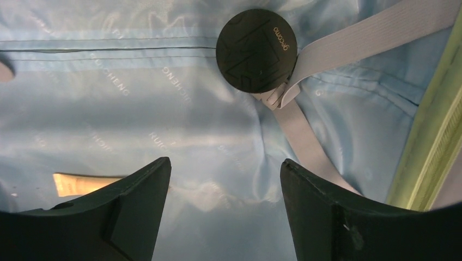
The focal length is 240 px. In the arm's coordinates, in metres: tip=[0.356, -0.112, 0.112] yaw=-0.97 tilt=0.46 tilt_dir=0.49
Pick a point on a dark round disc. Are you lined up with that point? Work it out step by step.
Dark round disc: pixel (257, 41)
Where the gripper would land: (220, 118)
Offset right in the image: about 0.028 m
Offset up in the image: about 0.069 m
Image right, in the arm's axes = (cos(yaw), sin(yaw)) = (cos(-0.97), sin(-0.97)) = (0.565, -0.825)
Image up, in the arm's axes = (-sin(yaw), cos(yaw)) = (0.825, 0.565)
Move = offset right * image right + offset up * image up = 0.028 * (0.565, -0.825) + 0.069 * (0.825, 0.565) = (0.073, 0.016) m
Goal = tip + move = (0.356, -0.112) + (0.073, 0.016) = (0.429, -0.096) m
Length of the move = sqrt(0.073^2 + 0.016^2) = 0.075 m
Lined up (within 0.02 m)? 0.075 >= 0.02, so no
